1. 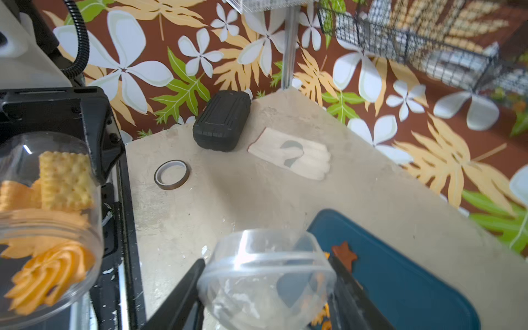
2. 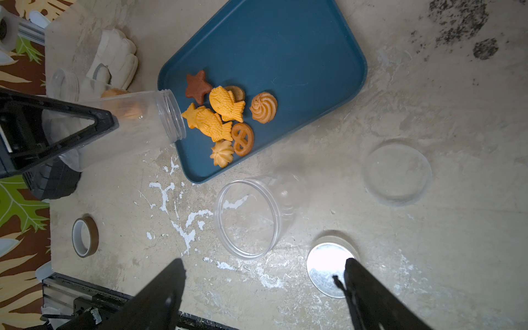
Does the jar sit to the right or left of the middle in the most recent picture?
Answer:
Left.
